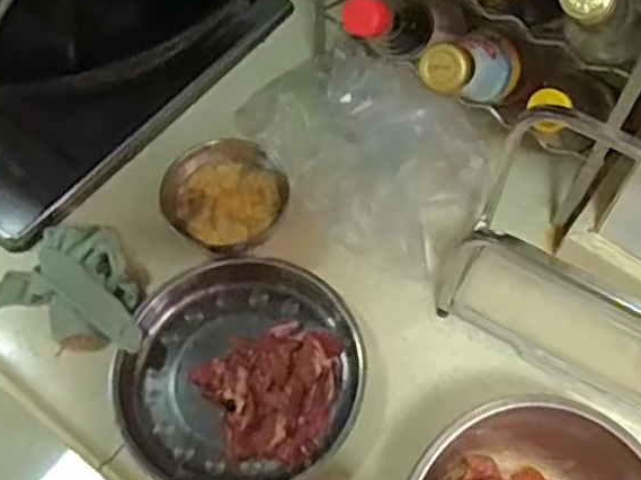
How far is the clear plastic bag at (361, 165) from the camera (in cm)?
70.9
